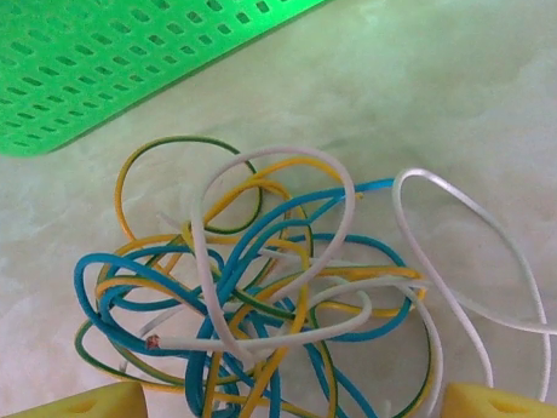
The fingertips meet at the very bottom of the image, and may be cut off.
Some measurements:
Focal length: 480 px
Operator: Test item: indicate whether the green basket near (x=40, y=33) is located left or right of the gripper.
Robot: left
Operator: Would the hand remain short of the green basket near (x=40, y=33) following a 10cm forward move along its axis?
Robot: no
